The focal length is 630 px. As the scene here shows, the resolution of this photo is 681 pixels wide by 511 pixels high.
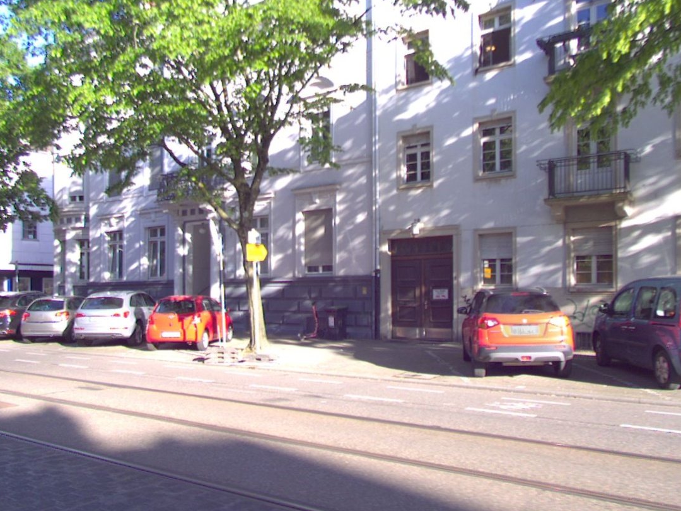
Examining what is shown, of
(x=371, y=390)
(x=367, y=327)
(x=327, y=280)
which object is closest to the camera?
(x=371, y=390)

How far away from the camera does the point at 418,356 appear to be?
52.1 ft

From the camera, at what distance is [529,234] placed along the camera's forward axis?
17.2 m

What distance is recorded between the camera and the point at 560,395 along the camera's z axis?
1016 centimetres

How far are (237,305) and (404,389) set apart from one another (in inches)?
507

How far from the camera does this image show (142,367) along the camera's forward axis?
1496 centimetres

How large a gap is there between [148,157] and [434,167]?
9.13 metres

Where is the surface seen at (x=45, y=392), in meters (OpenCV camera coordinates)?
(-4.82, 2.18, 9.96)

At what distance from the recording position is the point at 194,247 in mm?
25300

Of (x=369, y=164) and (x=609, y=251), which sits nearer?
(x=609, y=251)

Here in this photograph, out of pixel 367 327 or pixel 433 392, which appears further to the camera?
pixel 367 327

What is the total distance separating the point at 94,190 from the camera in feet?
94.0

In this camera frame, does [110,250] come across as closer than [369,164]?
No

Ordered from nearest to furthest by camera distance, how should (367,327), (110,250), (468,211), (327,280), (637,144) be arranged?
(637,144), (468,211), (367,327), (327,280), (110,250)

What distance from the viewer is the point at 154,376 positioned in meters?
12.7

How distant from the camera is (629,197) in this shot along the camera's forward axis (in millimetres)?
15321

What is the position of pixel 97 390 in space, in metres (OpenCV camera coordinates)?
(-4.09, 2.21, 10.31)

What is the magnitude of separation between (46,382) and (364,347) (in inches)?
380

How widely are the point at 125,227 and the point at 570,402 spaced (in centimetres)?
2204

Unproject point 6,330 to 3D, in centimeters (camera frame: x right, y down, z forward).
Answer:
(-1137, 250, 2079)

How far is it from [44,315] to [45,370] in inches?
258

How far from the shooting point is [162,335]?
1681cm

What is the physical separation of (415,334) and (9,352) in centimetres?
1278
